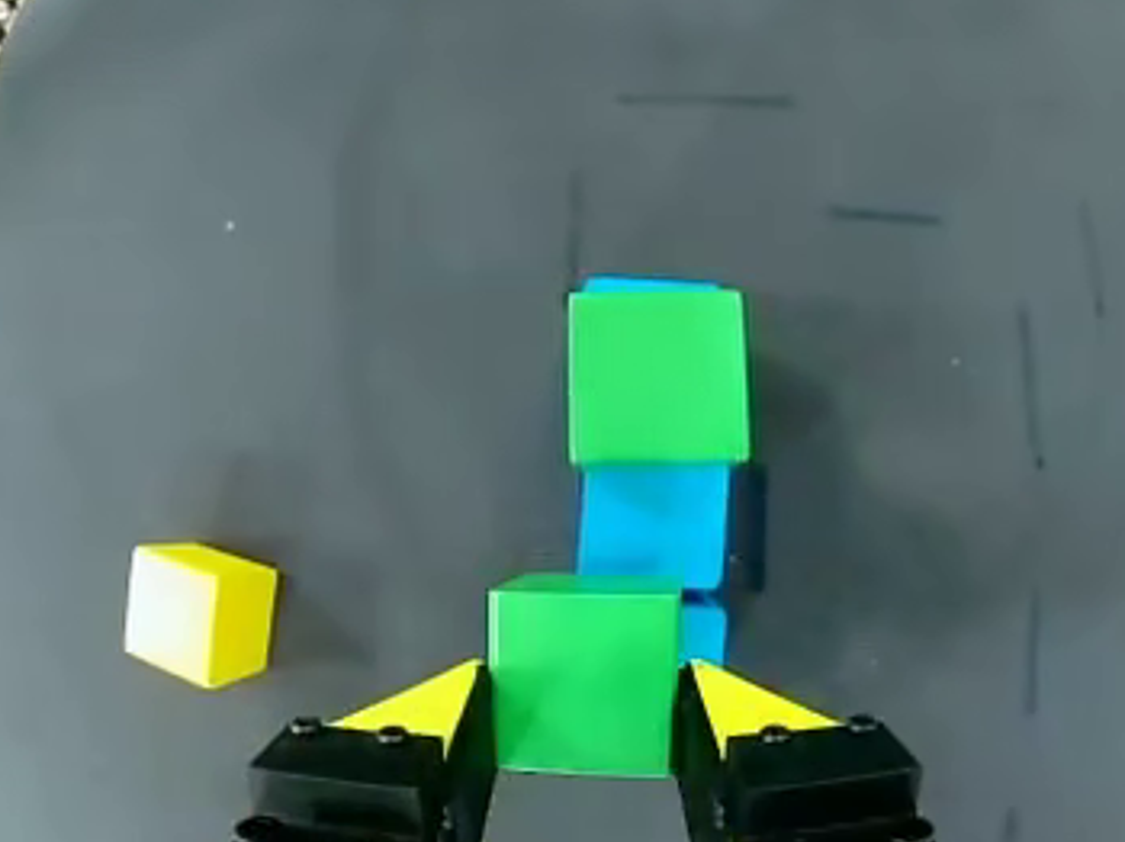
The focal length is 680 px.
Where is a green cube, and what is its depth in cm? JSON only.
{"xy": [657, 358], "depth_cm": 11.3}
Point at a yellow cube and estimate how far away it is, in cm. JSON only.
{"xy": [197, 609], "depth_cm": 13.9}
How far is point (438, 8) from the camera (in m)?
0.192
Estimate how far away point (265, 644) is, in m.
0.165
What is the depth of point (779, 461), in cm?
16.7
